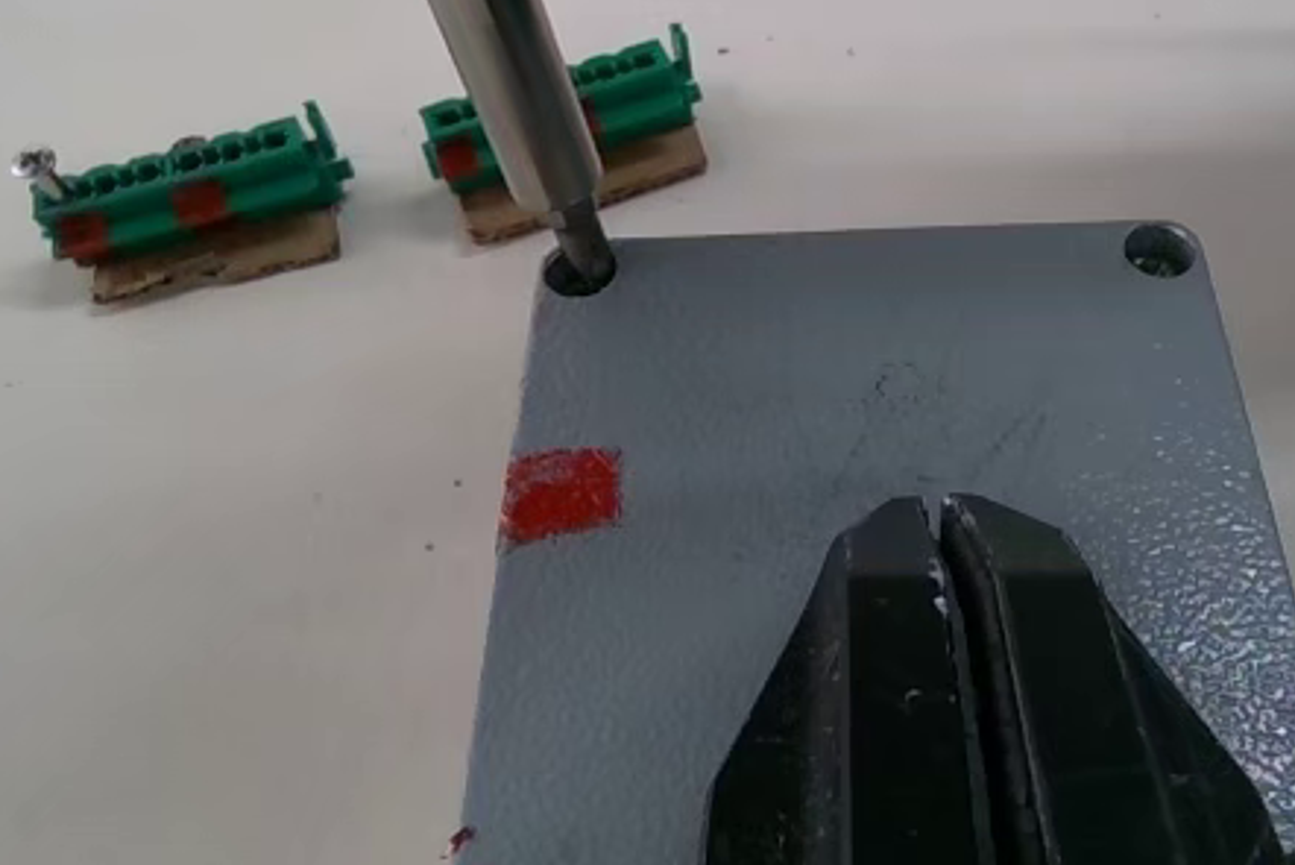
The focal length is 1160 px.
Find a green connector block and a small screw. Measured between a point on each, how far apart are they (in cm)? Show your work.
Green connector block: pixel (259, 174), depth ≈ 19.7 cm
Small screw: pixel (33, 165), depth ≈ 18.4 cm
Gap in the image plane ≈ 3.1 cm
Depth gap = 19.7 - 18.4 = 1.3 cm
Distance = √(gap in the image plane² + depth gap²) = √(3.1² + 1.3²) = 3.4 cm
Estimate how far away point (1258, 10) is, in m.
0.234
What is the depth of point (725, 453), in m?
0.110
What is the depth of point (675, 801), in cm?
9.3
